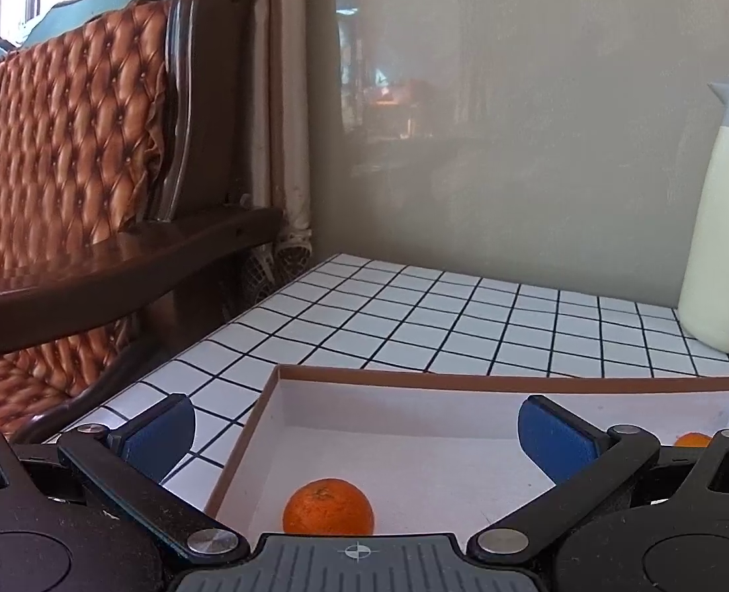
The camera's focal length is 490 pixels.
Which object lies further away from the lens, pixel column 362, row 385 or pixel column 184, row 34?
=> pixel column 184, row 34
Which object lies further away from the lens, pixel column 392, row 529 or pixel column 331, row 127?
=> pixel column 331, row 127
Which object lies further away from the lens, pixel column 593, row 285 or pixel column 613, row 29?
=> pixel column 593, row 285
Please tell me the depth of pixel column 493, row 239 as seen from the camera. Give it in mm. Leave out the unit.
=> 598
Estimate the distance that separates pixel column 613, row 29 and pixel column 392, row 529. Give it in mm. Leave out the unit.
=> 546
